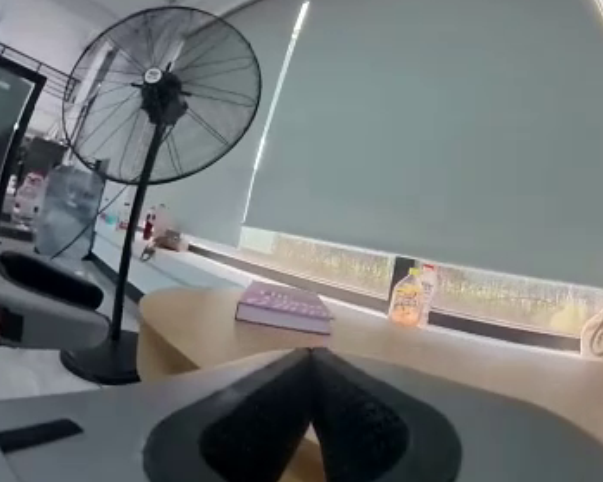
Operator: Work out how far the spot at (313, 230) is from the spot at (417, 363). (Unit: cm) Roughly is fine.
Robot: 83 centimetres
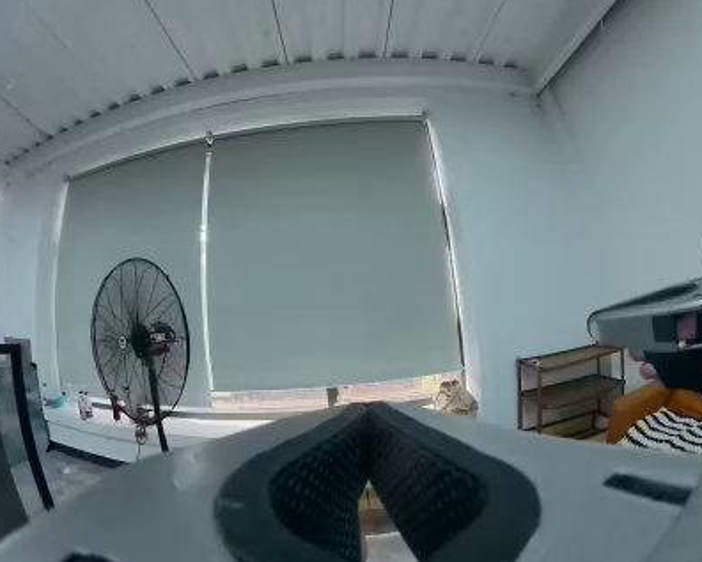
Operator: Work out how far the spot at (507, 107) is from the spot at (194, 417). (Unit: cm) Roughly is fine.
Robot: 344 centimetres
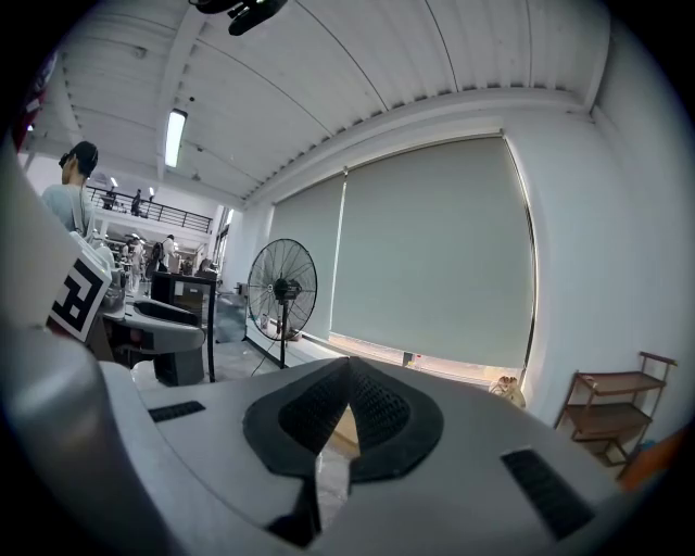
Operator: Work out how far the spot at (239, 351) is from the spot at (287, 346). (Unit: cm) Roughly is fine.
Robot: 101 centimetres
